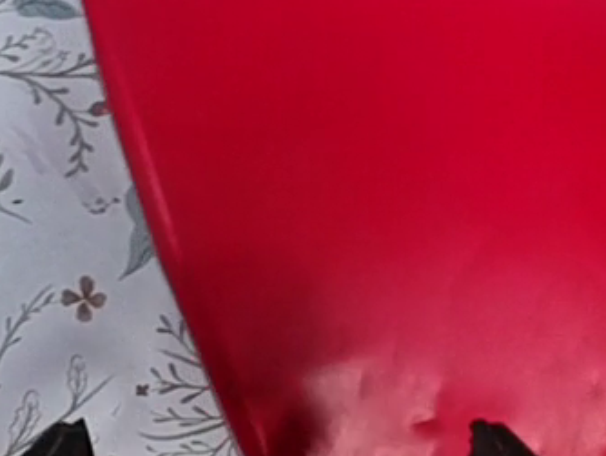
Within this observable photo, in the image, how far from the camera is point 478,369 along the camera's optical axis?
0.429 feet

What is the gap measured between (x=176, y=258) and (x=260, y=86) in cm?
3.9

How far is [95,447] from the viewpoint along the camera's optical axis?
169mm

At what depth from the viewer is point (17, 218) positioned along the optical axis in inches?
6.70

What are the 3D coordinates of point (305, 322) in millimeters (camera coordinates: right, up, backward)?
(1, -19, -123)

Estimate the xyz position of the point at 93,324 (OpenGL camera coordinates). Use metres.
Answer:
(-0.061, -0.029, -0.173)

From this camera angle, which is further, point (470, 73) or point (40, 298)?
point (40, 298)

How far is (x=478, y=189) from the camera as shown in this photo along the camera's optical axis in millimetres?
134

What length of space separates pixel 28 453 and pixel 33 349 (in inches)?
3.67

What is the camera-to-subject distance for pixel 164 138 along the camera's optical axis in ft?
0.39

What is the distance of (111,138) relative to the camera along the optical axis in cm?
17.9

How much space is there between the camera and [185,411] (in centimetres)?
17.7

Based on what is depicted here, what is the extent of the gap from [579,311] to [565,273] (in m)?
0.01

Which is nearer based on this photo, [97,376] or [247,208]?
[247,208]

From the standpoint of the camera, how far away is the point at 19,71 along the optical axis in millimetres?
174

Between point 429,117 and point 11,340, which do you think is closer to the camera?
point 429,117

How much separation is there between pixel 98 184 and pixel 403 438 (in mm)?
113

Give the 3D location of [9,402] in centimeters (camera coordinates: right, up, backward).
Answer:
(-8.5, -5.4, -16.4)

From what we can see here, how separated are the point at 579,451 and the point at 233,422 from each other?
0.276 ft

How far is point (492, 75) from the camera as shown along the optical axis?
0.455 feet

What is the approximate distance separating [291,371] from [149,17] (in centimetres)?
7.8
